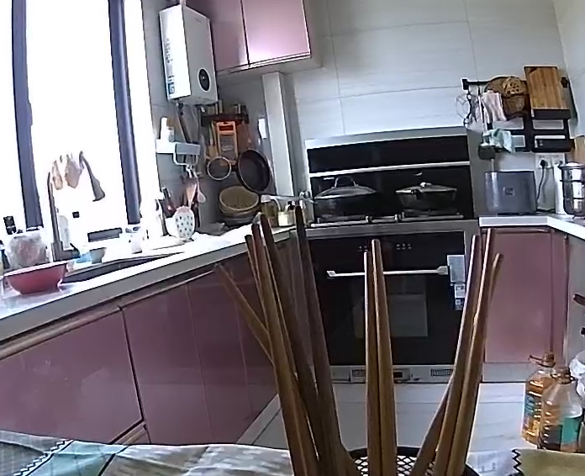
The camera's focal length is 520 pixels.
distance from camera to the spot at pixel (442, 102) (centimetres): 282
camera-to-spot at pixel (146, 300) distance (centimetres): 136
the spot at pixel (146, 243) range from camera (centimetres): 238
distance from camera to the spot at pixel (313, 198) (centimetres): 279
closer one (the spot at pixel (445, 89), the spot at pixel (555, 268)): spot at pixel (555, 268)
